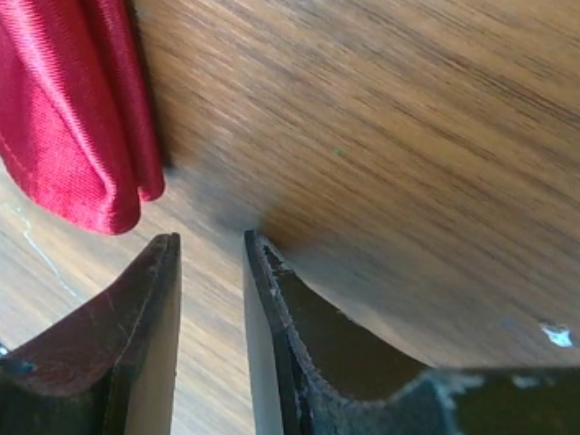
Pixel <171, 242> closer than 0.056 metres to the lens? nope
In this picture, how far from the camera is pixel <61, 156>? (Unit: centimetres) The distance from the camera to pixel <61, 156> is 14.1 centimetres.
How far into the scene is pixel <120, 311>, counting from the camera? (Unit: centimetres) The z-distance from the camera to pixel <120, 311> is 9.6 centimetres.
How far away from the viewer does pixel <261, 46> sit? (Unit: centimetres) The distance from the camera to pixel <261, 46> is 10.9 centimetres.
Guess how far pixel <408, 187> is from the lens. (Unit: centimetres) Measured from the camera, pixel <408, 187> is 11.4 centimetres away.
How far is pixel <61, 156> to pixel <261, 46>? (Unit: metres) The segment joining pixel <61, 156> and pixel <261, 46> has a length of 0.059 metres.
